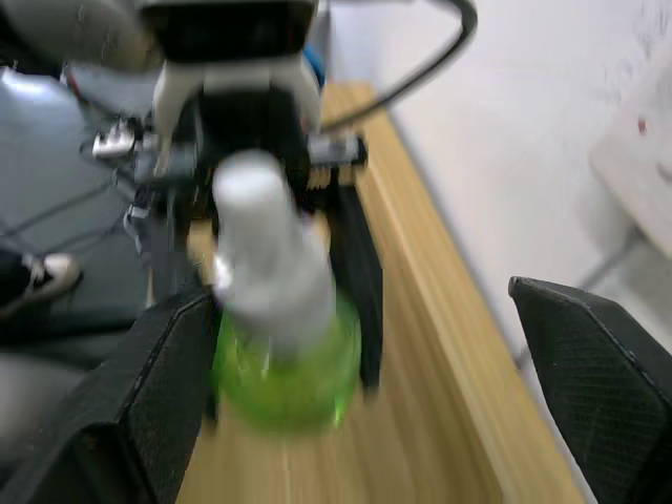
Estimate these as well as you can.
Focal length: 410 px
Which one is deeper in the image, the surface at (443, 464) or the capped bottle near (281, 345)?
Answer: The surface at (443, 464) is further away.
Which one is deeper in the image, the surface at (197, 159) or the surface at (390, 404)?
Answer: The surface at (390, 404) is further away.
Which one is deeper in the image, the surface at (22, 284) or the surface at (581, 464)?
Answer: The surface at (22, 284) is further away.
Which one is deeper in the image, the surface at (160, 122) or the surface at (644, 406)?
Answer: The surface at (160, 122) is further away.
Distance of the surface at (22, 284) relative to the capped bottle near (281, 345)?
Answer: Straight line: 1.029m.
Compute the norm of the vector from the surface at (197, 159) to the surface at (581, 464).
Answer: ~0.126m
Estimate how far the surface at (160, 122) lies from the surface at (644, 406) in the physical scene.
Answer: Roughly 0.158m.
